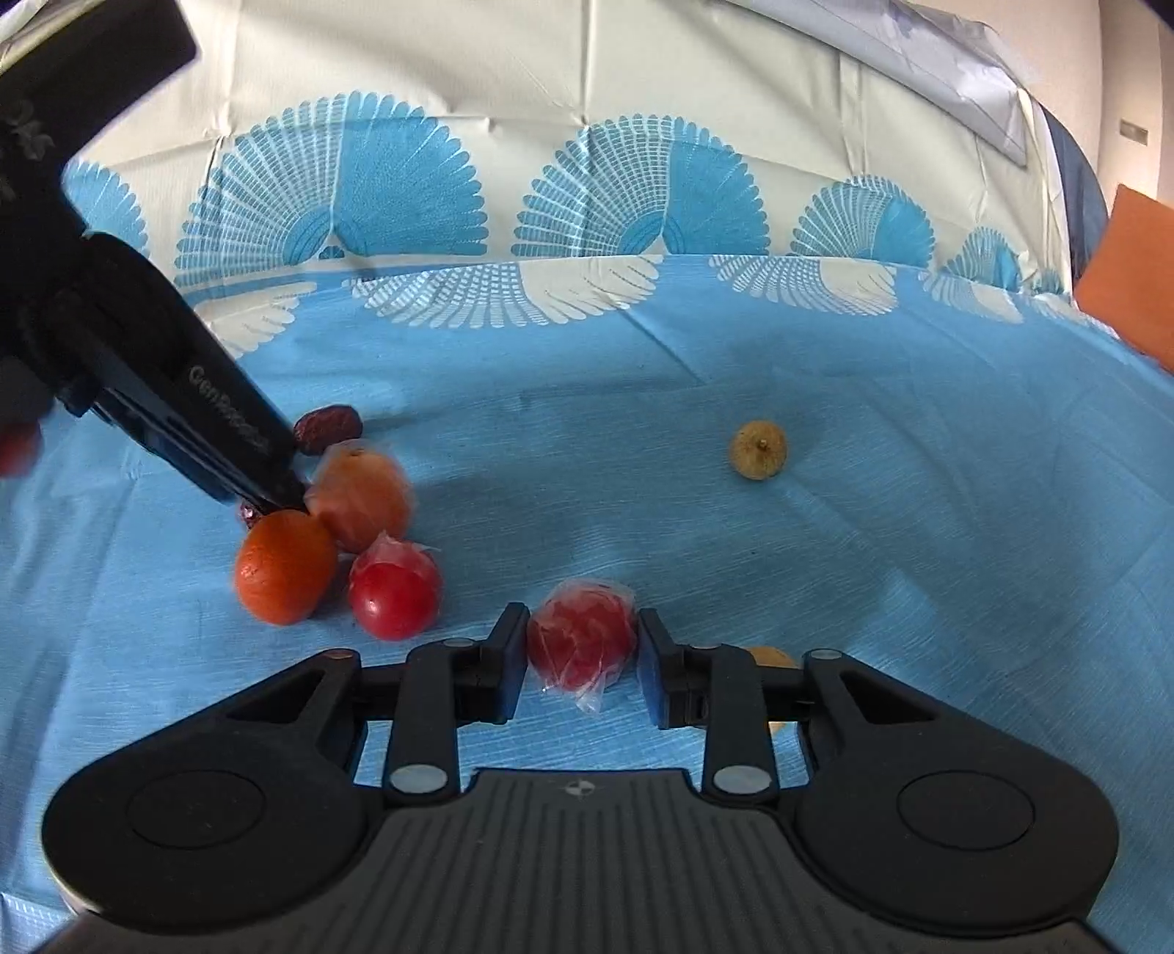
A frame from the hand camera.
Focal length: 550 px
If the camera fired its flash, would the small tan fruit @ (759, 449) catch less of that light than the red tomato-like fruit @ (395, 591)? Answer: Yes
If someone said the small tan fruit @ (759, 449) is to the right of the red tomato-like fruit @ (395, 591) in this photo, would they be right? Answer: Yes
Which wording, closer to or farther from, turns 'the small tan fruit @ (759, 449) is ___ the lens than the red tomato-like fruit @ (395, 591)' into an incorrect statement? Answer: Closer to
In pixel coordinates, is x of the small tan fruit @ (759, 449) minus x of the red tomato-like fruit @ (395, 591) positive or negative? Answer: Positive
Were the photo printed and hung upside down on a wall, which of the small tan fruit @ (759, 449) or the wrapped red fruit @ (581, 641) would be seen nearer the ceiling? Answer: The wrapped red fruit
